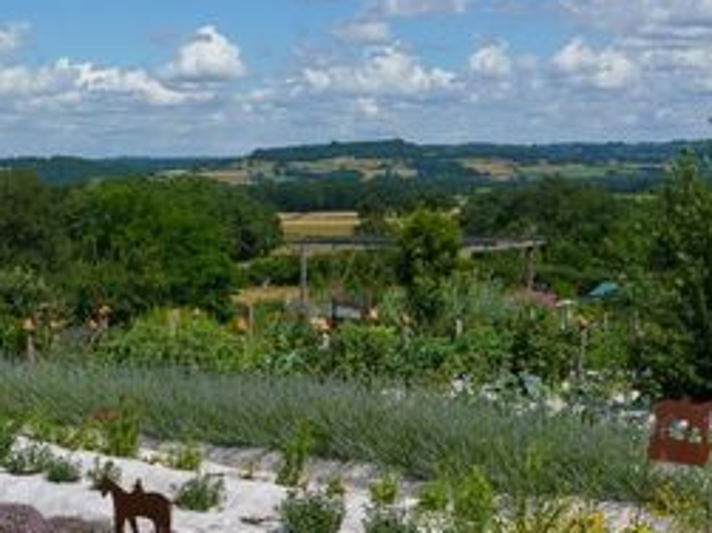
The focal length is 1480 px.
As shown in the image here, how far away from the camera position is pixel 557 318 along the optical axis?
1691cm

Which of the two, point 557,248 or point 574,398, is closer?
point 574,398

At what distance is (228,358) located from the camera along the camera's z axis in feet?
51.6

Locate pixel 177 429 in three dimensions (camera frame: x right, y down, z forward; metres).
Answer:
(-1.54, 1.41, 12.67)

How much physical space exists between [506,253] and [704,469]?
161 ft

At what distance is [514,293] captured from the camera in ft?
75.6

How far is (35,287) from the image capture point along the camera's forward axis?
20.2 meters

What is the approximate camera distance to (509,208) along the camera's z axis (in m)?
78.9

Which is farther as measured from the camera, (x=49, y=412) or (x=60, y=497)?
(x=49, y=412)

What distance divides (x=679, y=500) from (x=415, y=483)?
193 cm

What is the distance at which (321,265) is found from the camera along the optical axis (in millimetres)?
49671

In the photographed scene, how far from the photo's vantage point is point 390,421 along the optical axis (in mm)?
11261

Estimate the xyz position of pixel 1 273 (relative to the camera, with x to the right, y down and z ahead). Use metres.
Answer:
(-5.01, 0.09, 20.63)

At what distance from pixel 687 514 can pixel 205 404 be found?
4606 millimetres

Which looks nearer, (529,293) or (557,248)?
(529,293)

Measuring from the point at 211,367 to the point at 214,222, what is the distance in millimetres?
52653

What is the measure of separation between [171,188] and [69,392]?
55.4 m

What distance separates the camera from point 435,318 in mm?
19368

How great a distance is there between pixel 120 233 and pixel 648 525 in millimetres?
55894

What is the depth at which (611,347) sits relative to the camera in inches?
625

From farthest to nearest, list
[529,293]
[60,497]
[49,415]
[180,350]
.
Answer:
[529,293], [180,350], [49,415], [60,497]

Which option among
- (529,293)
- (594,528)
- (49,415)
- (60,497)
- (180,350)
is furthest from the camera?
(529,293)

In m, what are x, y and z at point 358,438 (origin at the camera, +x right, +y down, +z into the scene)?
(0.02, 1.31, 11.32)
